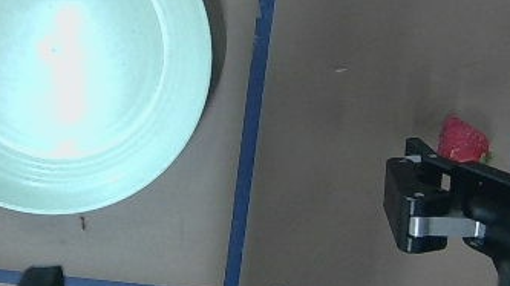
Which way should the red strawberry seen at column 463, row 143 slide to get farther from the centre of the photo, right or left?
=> Right.
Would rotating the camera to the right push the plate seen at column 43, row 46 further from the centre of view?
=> Yes.
